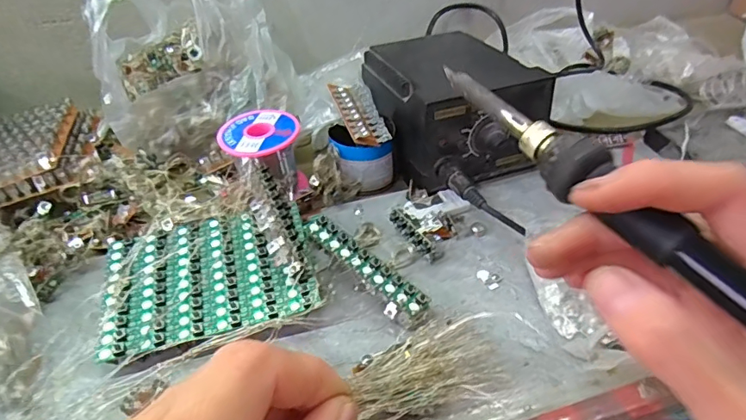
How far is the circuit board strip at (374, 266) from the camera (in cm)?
31.8
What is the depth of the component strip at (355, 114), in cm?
41.8
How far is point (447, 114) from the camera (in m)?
0.39
